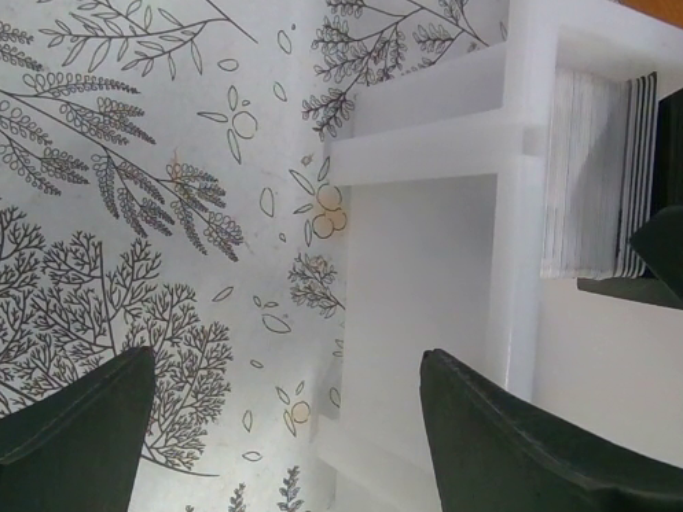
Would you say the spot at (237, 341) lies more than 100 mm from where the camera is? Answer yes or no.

yes

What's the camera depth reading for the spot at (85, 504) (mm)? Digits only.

97

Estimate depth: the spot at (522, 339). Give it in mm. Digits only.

137

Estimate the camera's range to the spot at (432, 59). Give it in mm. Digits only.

217

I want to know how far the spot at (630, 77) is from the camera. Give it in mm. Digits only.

159

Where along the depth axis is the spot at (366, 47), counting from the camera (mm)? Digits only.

201

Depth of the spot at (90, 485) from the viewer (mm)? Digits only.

99

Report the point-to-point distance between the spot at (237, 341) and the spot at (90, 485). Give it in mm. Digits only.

83

